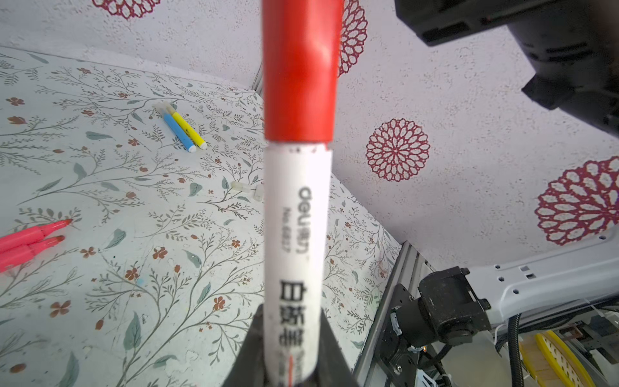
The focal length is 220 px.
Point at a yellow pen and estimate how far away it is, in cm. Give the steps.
Location: (185, 126)
Edge pixels: (163, 102), (205, 148)
Span in pixels = sqrt((205 - 163)^2 + (148 - 102)^2) = 62 px
Physical span: about 13.5 cm
Distance = focal length * physical span / span in pixels = 220 * 13.5 / 62 = 47.9 cm
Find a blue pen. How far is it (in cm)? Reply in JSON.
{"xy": [160, 106], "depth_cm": 46.2}
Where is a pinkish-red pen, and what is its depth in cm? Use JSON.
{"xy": [42, 230], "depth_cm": 22.1}
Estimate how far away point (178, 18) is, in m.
0.534
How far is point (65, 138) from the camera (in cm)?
30.9
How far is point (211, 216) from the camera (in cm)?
35.4
